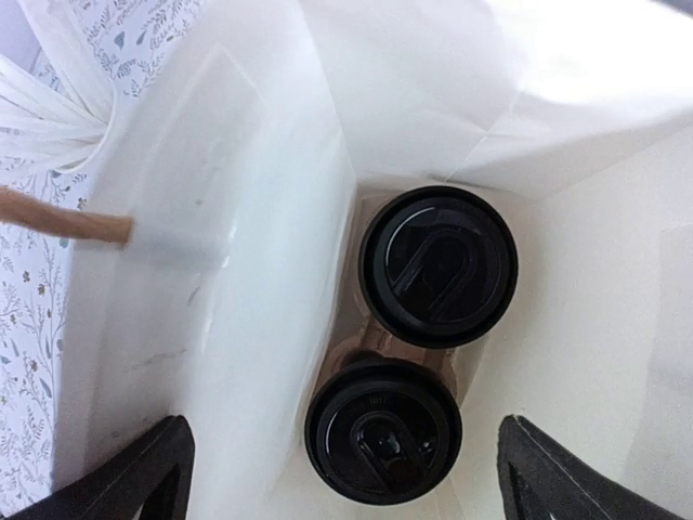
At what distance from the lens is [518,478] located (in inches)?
3.13

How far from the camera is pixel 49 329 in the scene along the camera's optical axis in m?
0.350

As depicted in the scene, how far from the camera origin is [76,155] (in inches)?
9.56

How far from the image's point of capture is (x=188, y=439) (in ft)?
0.304

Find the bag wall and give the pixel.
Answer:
(218, 272)

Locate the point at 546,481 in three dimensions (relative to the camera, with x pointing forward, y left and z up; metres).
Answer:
(0.065, -0.046, -0.052)

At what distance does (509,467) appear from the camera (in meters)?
0.083

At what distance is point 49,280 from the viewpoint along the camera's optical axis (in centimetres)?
35.2

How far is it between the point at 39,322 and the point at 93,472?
1.457 ft

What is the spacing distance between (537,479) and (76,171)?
340 millimetres

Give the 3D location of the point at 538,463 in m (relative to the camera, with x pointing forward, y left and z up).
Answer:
(0.069, -0.046, -0.049)

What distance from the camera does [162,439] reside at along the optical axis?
0.078m

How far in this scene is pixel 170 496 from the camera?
3.04 inches
